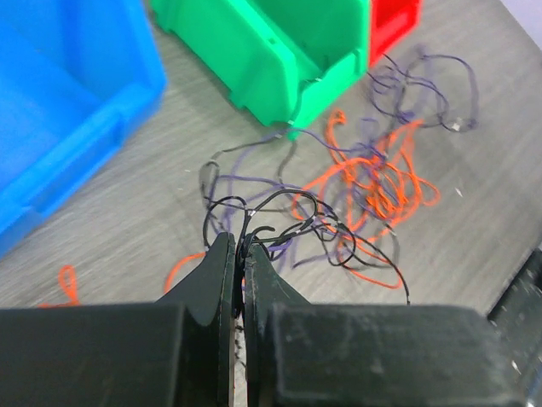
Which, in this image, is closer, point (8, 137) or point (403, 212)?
point (8, 137)

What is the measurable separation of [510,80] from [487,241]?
0.867 ft

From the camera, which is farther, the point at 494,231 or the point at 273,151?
the point at 494,231

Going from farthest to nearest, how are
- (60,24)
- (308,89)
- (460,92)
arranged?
1. (460,92)
2. (308,89)
3. (60,24)

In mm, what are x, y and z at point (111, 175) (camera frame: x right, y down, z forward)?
(-112, -20, 251)

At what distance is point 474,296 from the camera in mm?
351

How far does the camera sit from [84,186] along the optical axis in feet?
0.791

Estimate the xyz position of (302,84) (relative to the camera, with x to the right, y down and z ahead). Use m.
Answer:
(0.029, -0.112, 0.350)

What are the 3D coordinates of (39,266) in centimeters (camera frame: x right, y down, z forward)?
(-14.1, 3.8, 21.4)

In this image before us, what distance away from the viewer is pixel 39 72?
9.87 inches

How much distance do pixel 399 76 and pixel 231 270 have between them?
385mm

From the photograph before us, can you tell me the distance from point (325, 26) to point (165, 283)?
0.861 feet

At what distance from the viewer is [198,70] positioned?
1.023ft

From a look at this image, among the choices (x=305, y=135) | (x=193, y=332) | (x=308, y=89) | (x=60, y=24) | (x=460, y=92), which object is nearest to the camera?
(x=193, y=332)

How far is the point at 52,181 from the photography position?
0.610ft

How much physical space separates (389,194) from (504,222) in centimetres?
15.1

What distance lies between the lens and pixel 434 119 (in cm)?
41.8

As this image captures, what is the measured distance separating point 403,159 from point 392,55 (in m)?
0.135

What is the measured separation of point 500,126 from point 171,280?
0.437m

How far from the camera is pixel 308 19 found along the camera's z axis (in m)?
0.342

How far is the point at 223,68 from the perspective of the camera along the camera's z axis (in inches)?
11.81

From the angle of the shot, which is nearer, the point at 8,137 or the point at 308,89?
the point at 8,137

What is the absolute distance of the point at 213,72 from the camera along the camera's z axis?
31.7 centimetres
